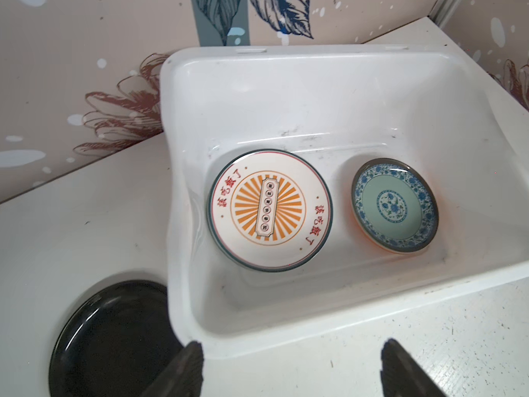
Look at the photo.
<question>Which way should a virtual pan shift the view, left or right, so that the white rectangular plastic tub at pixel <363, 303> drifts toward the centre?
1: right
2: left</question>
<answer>1</answer>
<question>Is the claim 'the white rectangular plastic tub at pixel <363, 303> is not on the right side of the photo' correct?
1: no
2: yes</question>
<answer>1</answer>
